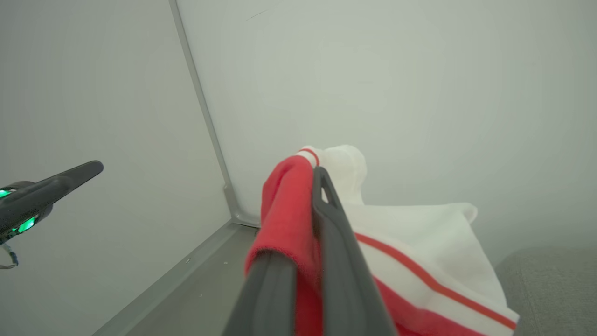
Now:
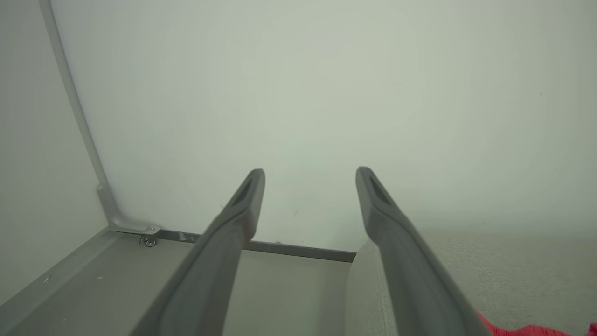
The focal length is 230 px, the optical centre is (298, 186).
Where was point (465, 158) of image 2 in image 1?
out of view
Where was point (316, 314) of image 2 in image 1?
out of view
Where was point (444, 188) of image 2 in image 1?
out of view
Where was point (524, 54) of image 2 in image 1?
out of view
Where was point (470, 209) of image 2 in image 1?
out of view
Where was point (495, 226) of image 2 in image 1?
out of view
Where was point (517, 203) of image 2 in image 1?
out of view
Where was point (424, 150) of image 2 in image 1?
out of view
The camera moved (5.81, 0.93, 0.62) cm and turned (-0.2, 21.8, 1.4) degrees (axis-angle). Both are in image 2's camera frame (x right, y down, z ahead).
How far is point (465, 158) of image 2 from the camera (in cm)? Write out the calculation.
Same point in image 1: out of view, so can't triangulate
Depth by eye ≈ 62.5 cm
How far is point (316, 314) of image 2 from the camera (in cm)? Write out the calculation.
Same point in image 1: out of view, so can't triangulate
Depth by eye ≈ 71.9 cm
